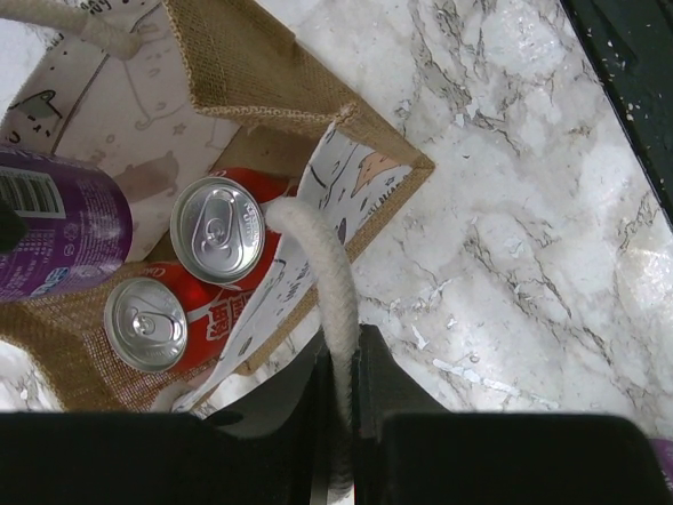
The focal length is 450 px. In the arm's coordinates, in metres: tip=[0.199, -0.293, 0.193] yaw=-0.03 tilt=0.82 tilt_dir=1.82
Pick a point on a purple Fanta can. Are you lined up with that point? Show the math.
Purple Fanta can: pixel (72, 206)
Where the gripper would land if lowered straight down: (428, 282)
Gap right in the picture ≈ -0.118 m
Gap up in the picture ≈ 0.046 m
Picture right, in the arm's axes = (cos(yaw), sin(yaw)) = (cos(-0.03), sin(-0.03)) = (1.000, -0.030)
Picture up, in the arm's axes = (-sin(yaw), cos(yaw)) = (0.030, 1.000)
Move = gap right × picture right + gap up × picture up = -0.118 × (1.000, -0.030) + 0.046 × (0.030, 1.000) = (-0.117, 0.050) m
New position = tip + move = (0.199, -0.293) + (-0.117, 0.050) = (0.082, -0.243) m
Length of the move = √((-0.117)² + 0.050²) = 0.127 m
Lined up (within 0.02 m)? 0.127 ≥ 0.02, so no
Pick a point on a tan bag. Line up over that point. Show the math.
Tan bag: pixel (253, 77)
Where the gripper would land if lowered straight down: (428, 282)
Gap right in the picture ≈ -0.067 m
Gap up in the picture ≈ 0.110 m
Picture right, in the arm's axes = (cos(yaw), sin(yaw)) = (cos(-0.03), sin(-0.03)) = (1.000, -0.030)
Picture up, in the arm's axes = (-sin(yaw), cos(yaw)) = (0.030, 1.000)
Move = gap right × picture right + gap up × picture up = -0.067 × (1.000, -0.030) + 0.110 × (0.030, 1.000) = (-0.064, 0.112) m
New position = tip + move = (0.199, -0.293) + (-0.064, 0.112) = (0.135, -0.181) m
Length of the move = √((-0.064)² + 0.112²) = 0.129 m
Lined up before the move (within 0.02 m)? 0.129 ≥ 0.02, so no
